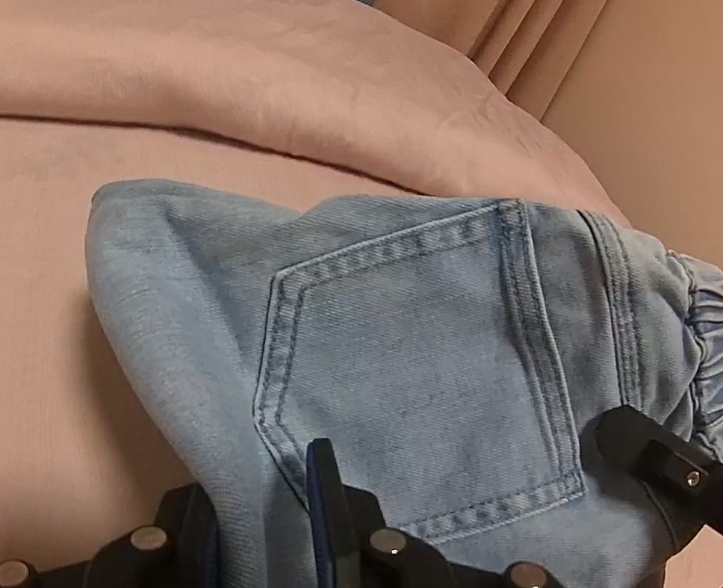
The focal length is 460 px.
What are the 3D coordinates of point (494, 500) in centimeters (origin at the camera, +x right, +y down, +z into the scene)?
(4.4, 6.3, 13.0)

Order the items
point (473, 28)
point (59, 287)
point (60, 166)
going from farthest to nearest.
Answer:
1. point (473, 28)
2. point (60, 166)
3. point (59, 287)

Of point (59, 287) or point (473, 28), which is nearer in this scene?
point (59, 287)

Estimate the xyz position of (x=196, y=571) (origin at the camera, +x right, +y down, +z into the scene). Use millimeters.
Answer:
(-29, 51, 69)

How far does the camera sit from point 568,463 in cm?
13.9

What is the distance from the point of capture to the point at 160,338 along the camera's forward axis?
0.381 feet

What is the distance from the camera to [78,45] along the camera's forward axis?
0.27m

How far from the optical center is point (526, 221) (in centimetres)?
14.8

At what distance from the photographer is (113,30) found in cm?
29.4

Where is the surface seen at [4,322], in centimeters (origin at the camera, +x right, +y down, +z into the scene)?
(-17.1, 1.0, 17.2)

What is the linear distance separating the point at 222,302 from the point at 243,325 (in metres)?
0.01

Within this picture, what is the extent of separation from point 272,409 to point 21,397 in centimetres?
12.0

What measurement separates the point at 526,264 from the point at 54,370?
0.657 ft

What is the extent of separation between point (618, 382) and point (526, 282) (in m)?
0.06

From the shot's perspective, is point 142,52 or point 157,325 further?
point 142,52

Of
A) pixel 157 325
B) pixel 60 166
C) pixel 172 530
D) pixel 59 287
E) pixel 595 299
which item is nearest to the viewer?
pixel 172 530

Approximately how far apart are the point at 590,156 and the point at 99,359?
150.2cm

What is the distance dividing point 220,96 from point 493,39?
1235 millimetres

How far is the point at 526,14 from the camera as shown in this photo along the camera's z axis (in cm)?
120.0

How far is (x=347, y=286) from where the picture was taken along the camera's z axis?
14.4 cm

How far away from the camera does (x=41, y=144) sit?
0.27 metres

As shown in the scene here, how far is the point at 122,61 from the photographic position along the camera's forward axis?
0.969 feet

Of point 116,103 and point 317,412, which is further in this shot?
point 116,103
